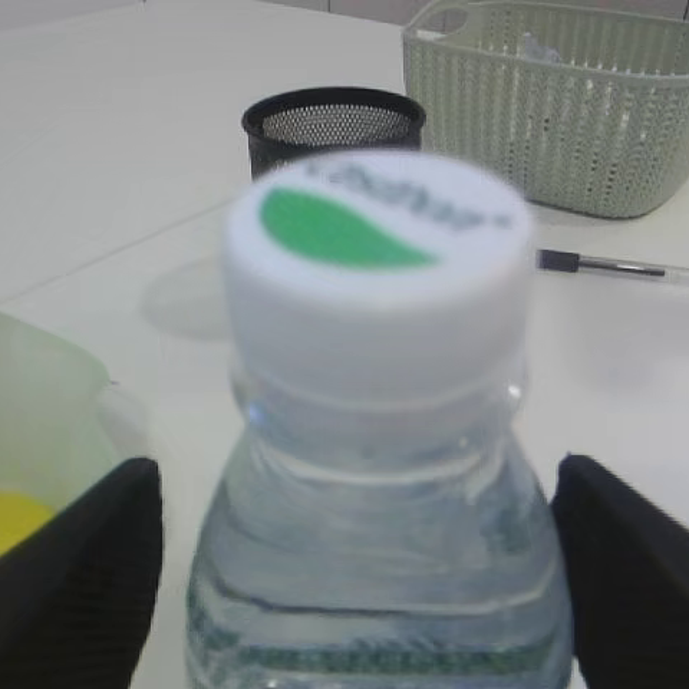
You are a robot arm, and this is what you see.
[request] For alignment with the basket located at (602, 129), how should the TCP move sideways and vertically in the tool frame? Round it. Spell it out.
[reply] six inches right; one inch up
[request] Relative to where the hand is now, is the pen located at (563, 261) left or right?
[reply] right
[request] How far ahead of the fingertips is the pen, measured along the gripper's pointing direction? Round it. Spell it out.
[reply] eleven inches
[request] Along the gripper's forward direction, how far do the fingertips have left to the basket located at (602, 129)? Round it. Spell it out.
[reply] thirteen inches
